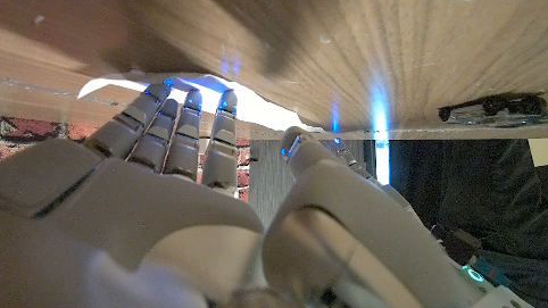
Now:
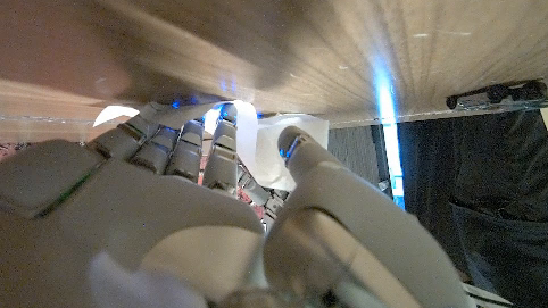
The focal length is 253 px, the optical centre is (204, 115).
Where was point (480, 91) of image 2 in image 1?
[475, 102]
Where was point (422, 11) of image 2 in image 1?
out of view
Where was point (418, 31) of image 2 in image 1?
out of view
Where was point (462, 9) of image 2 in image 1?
out of view
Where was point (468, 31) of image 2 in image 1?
out of view
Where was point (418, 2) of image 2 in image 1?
out of view
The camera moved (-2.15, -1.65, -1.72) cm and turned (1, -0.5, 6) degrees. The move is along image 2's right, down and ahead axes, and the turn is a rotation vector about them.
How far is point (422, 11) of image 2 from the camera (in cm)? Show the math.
Same point in image 1: out of view, so can't triangulate
Estimated depth: about 9.1 cm
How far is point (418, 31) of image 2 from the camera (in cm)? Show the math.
Same point in image 1: out of view, so can't triangulate
Estimated depth: about 10.8 cm
